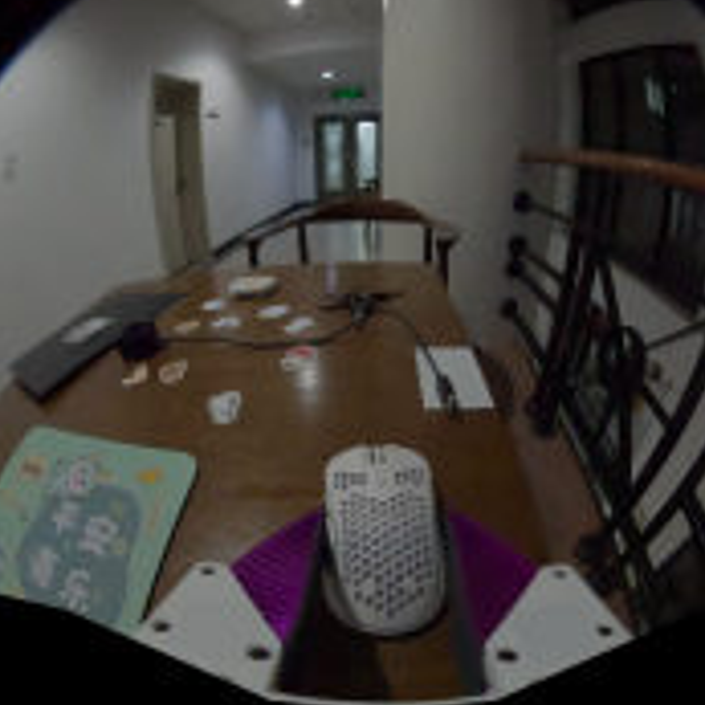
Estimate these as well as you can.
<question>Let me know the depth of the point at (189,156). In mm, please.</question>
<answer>2951 mm</answer>
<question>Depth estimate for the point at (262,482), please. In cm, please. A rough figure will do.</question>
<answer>22 cm</answer>
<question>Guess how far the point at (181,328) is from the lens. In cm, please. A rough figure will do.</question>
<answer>45 cm</answer>
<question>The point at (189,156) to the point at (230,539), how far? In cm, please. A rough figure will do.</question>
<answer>386 cm</answer>
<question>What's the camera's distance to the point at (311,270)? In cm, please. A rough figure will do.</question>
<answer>63 cm</answer>
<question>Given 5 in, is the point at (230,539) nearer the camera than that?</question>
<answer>no</answer>
